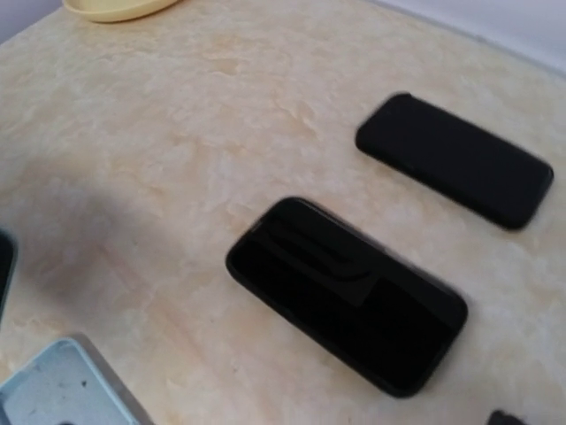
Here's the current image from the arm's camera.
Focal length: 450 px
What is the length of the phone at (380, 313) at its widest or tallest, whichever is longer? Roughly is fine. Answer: 15 cm
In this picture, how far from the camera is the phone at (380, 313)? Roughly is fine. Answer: 27 cm
